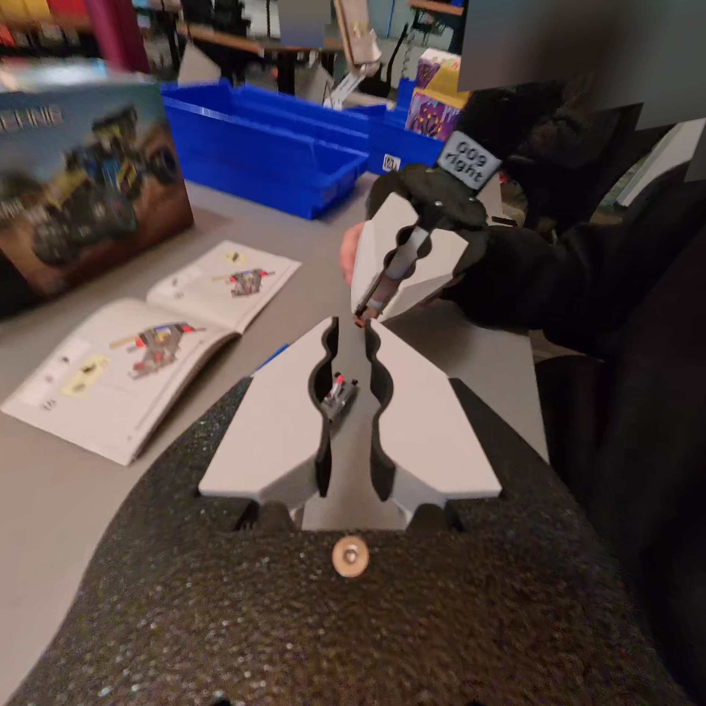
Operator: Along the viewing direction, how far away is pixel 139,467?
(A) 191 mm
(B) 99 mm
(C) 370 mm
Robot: (A)
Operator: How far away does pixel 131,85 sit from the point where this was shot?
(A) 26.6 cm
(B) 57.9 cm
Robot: (A)
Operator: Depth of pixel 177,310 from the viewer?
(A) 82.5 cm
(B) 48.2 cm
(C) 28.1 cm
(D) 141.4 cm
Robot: (C)
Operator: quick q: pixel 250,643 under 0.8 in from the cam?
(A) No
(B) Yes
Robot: (A)
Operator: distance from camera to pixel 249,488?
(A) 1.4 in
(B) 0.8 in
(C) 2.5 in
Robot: (C)
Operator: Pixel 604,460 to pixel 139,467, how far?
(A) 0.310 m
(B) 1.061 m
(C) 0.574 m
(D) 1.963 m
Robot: (A)
